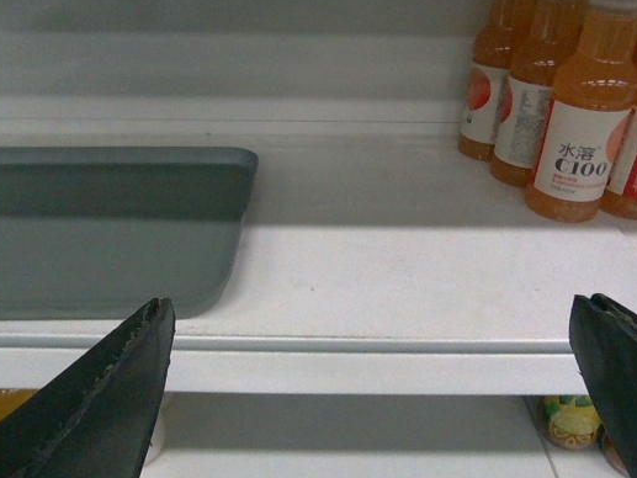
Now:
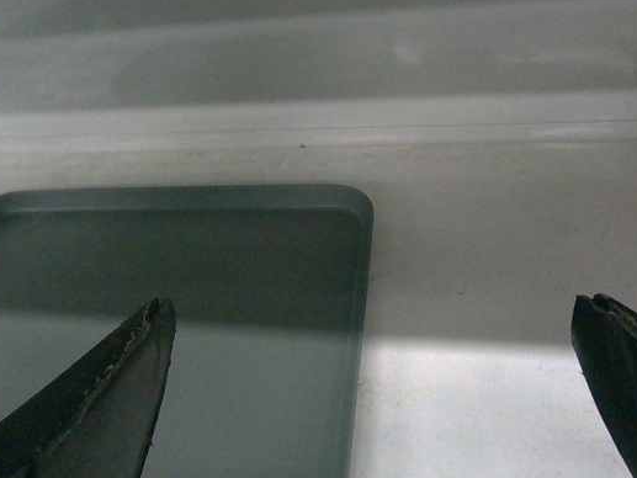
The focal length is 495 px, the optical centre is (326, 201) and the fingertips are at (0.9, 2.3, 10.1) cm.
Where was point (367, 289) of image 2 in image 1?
[249, 202]
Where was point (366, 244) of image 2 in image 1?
[251, 180]
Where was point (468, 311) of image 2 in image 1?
[319, 214]
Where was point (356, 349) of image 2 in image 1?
[239, 228]
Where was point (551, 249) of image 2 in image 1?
[374, 184]
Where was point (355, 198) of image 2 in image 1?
[245, 156]
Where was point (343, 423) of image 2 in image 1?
[228, 260]
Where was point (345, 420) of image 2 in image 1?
[229, 259]
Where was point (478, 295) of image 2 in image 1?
[326, 208]
